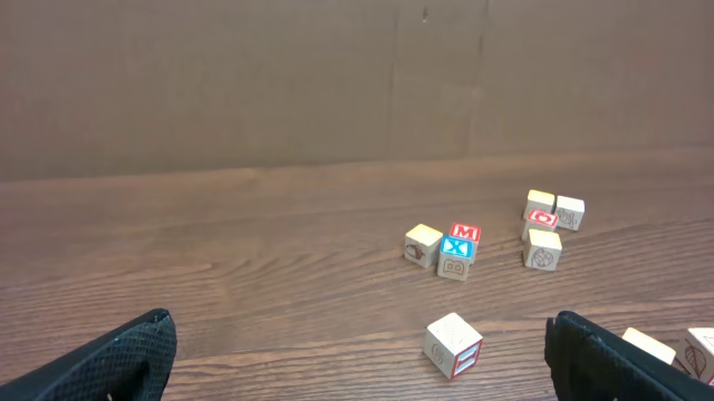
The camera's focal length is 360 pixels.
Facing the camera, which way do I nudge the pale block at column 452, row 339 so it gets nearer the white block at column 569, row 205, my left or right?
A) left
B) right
A
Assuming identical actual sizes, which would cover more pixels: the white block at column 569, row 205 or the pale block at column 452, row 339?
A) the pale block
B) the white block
A
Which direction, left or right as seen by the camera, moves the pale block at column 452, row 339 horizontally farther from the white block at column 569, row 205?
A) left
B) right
A
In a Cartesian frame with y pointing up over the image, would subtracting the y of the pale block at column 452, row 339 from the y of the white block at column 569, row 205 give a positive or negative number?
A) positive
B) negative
A
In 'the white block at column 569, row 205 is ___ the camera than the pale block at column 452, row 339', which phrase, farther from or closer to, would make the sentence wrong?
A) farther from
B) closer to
B
